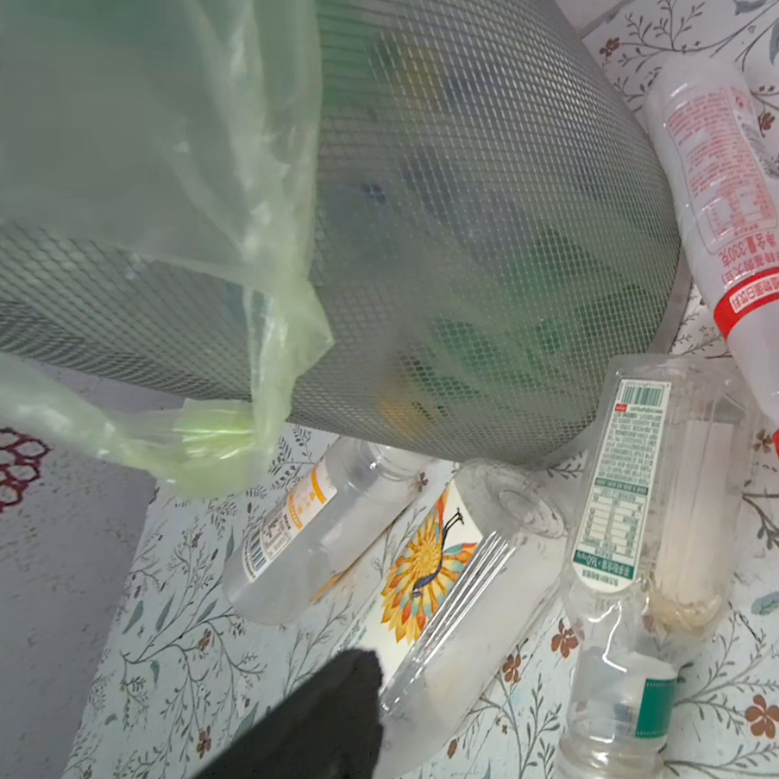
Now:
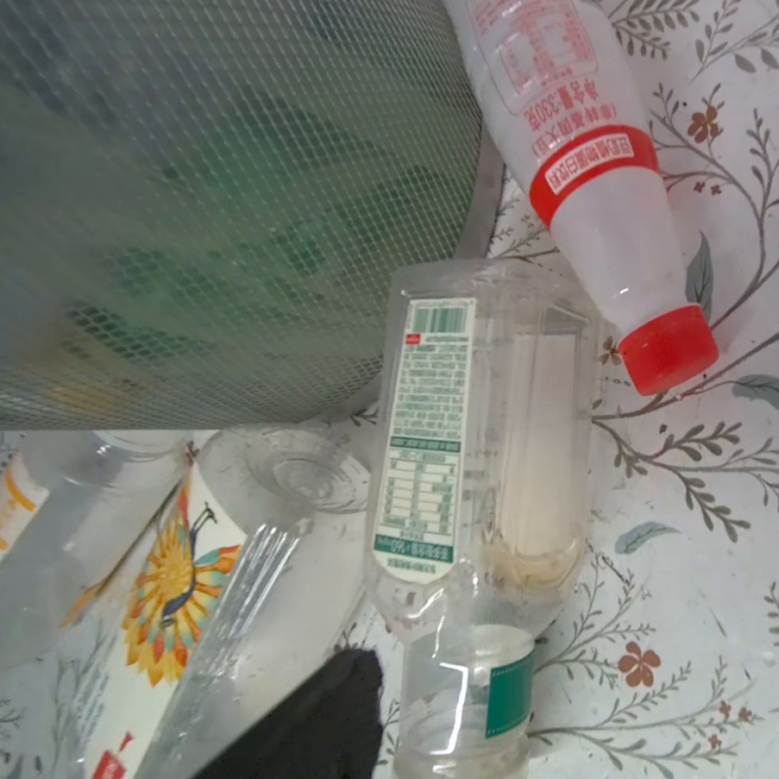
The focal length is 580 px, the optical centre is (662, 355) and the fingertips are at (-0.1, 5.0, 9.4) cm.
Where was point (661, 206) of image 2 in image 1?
out of view
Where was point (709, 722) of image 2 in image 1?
out of view
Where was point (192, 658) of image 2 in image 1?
[426, 627]
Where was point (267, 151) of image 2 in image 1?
[543, 264]
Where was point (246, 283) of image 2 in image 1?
[518, 354]
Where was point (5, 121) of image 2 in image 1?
[400, 230]
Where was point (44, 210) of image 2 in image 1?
[410, 287]
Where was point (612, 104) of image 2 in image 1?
out of view
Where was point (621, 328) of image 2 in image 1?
[775, 421]
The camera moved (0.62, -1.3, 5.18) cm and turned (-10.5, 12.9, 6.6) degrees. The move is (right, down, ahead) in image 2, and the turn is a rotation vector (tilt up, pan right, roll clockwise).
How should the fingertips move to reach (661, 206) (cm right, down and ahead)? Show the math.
In image 1: out of view, so can't triangulate
Estimated depth ≈ 19.1 cm
Right of the camera ≈ 0.0 cm
Down from the camera ≈ -4.6 cm
Offset = (right, down, depth) − fingertips = (0.0, -4.6, 19.1) − (-0.1, 5.0, 9.4) = (0.1, -9.6, 9.7) cm
Between the fingers? no
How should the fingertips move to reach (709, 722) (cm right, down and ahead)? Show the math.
In image 1: out of view, so can't triangulate
Estimated depth ≈ 18.4 cm
Right of the camera ≈ 1.5 cm
Down from the camera ≈ 10.9 cm
Offset = (right, down, depth) − fingertips = (1.5, 10.9, 18.4) − (-0.1, 5.0, 9.4) = (1.6, 5.9, 9.0) cm
Between the fingers? no
